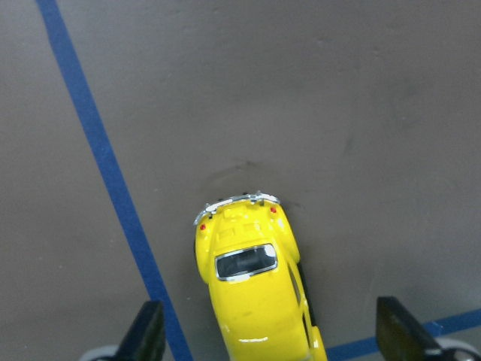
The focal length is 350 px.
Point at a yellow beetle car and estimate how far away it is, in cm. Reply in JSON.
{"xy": [248, 257], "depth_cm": 14.2}
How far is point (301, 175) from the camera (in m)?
0.17
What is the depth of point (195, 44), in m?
0.16
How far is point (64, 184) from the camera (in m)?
0.17
